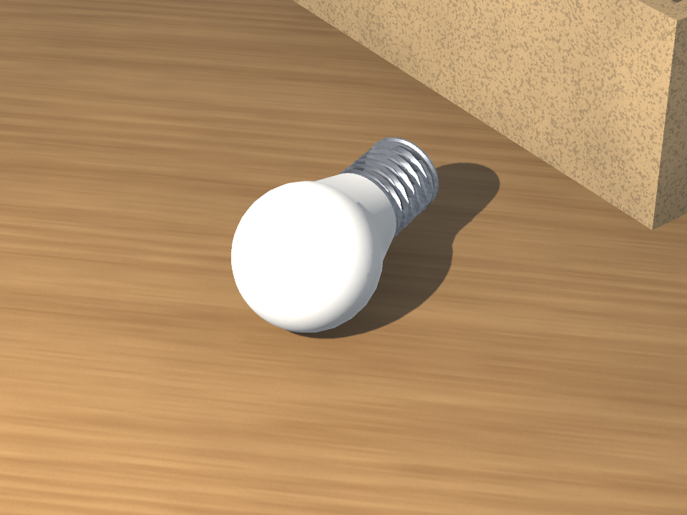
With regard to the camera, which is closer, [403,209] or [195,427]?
[195,427]

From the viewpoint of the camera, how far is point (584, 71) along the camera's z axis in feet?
1.871

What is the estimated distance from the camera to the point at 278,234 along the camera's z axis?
1.648 ft

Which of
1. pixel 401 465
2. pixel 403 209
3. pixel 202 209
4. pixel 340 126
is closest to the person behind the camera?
pixel 401 465

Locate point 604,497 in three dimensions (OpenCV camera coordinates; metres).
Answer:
(0.069, 0.063, 0.471)

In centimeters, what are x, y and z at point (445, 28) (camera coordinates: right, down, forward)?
(3.5, -8.0, 62.3)

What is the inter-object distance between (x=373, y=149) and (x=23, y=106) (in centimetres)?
14.9

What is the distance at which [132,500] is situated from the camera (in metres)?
0.471

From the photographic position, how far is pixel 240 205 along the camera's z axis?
0.583m

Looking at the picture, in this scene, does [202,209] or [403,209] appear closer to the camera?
[403,209]

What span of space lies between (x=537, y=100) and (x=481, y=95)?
0.030m

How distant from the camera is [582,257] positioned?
55.9 cm

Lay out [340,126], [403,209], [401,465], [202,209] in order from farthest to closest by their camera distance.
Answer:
[340,126]
[202,209]
[403,209]
[401,465]

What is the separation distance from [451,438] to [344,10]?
0.762 feet

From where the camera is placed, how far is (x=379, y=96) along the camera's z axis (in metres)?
0.640

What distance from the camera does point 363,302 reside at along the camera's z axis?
1.690 ft

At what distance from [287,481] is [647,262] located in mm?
147

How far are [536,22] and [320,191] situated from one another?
0.114 metres

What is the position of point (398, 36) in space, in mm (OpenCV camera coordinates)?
(20, -80, 649)

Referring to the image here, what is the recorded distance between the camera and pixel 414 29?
63.9 cm

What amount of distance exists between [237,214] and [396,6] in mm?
113

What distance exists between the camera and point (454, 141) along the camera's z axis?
615 millimetres

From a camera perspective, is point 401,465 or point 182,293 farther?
point 182,293
